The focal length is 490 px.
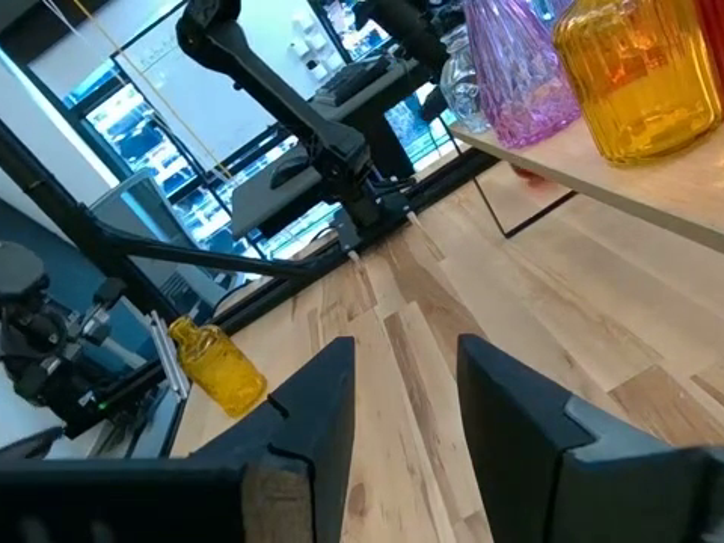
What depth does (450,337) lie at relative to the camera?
1.555 ft

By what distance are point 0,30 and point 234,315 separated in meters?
3.53

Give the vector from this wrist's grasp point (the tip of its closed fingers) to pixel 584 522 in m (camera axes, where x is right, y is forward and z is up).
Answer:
(0.015, -0.053, -0.010)

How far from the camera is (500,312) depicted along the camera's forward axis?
1.512 ft

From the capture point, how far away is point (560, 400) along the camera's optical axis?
7.3 centimetres

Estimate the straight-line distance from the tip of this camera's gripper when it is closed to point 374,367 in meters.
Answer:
0.41

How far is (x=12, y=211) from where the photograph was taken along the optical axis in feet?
10.53

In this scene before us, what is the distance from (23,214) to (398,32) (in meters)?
3.58

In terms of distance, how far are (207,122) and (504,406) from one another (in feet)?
11.90

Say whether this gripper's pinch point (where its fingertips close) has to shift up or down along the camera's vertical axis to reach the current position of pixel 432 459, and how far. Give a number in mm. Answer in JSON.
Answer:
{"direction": "down", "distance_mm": 123}

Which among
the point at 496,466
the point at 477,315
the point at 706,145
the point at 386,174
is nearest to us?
the point at 496,466

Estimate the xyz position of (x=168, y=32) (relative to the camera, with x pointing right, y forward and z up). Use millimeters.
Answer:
(-1251, 3145, 1543)

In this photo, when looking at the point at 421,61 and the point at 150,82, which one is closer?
the point at 421,61

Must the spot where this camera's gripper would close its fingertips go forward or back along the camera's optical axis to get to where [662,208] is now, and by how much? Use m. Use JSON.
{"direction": "forward", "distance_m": 0.102}

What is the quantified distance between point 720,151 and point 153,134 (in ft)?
12.08

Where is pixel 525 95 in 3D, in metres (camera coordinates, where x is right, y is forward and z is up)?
(0.111, 0.330, 0.119)

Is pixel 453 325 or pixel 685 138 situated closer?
pixel 685 138

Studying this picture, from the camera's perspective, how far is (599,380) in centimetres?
33.9

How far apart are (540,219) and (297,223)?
0.69 meters

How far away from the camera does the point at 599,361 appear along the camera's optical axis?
35.2 cm

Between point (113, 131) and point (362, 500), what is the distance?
3677mm

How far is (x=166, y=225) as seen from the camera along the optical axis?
6.885 ft

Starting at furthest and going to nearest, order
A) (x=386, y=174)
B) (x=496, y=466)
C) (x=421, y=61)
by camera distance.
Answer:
(x=386, y=174) → (x=421, y=61) → (x=496, y=466)

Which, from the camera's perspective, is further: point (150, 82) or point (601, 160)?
point (150, 82)

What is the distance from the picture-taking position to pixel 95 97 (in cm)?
331.3

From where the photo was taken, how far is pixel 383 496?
0.37 m

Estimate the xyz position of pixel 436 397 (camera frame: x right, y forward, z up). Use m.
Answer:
(0.064, 0.418, -0.108)
